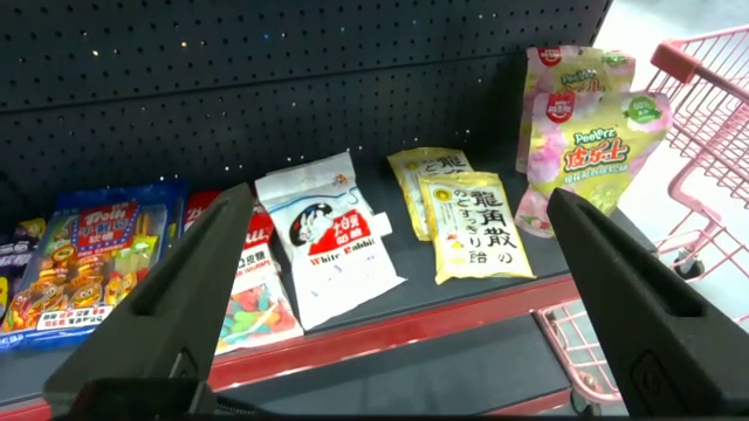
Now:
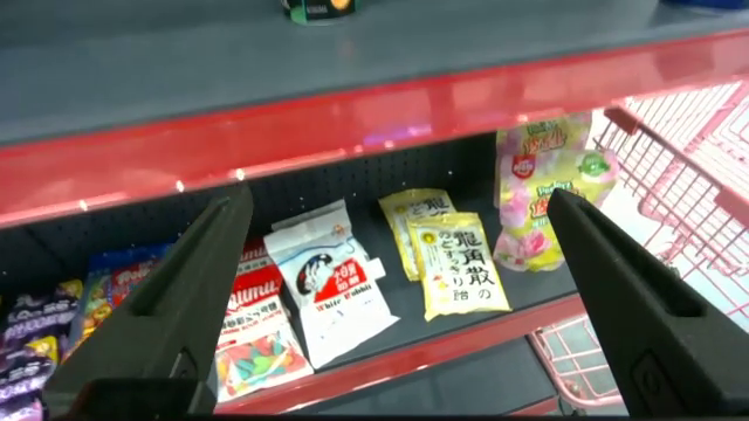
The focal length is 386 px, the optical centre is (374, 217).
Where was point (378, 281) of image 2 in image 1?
[383, 238]
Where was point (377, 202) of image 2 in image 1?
[385, 159]
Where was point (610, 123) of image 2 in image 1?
[657, 73]
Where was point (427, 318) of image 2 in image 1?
[438, 281]
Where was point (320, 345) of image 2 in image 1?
[312, 303]
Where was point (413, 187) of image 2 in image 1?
[426, 145]
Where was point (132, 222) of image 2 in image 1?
[107, 158]
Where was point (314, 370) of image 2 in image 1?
[304, 331]
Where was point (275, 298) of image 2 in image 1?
[264, 247]
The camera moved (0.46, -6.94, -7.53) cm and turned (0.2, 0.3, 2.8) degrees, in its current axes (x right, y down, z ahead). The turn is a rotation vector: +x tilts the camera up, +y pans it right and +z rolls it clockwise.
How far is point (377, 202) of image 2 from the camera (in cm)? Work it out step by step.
Same point in image 1: (385, 159)
Lens distortion: small
Without the rotation = (385, 159) rotated by (-0.2, -0.3, -2.8) degrees = (380, 160)
Shift in y = 160 - 202 = -42 px
Pixels from centre = 160 - 217 = -57 px
Depth = (focal length * move down - pixels from centre * move ahead) / shift = (386 * (-6.94) - (-57) * (-7.53)) / (-42) = (-2678.84 - 429.21) / (-42) = -3108.05 / (-42) = 74.0 cm
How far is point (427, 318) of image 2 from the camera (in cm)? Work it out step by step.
Same point in image 1: (438, 281)
Lens distortion: small
Without the rotation = (438, 281) rotated by (-0.2, -0.3, -2.8) degrees = (439, 279)
Shift in y = 279 - 318 = -39 px
Pixels from centre = 279 - 217 = 62 px
Depth = (focal length * move down - pixels from centre * move ahead) / shift = (386 * (-6.94) - 62 * (-7.53)) / (-39) = (-2678.84 - (-466.86)) / (-39) = -2211.98 / (-39) = 56.7 cm
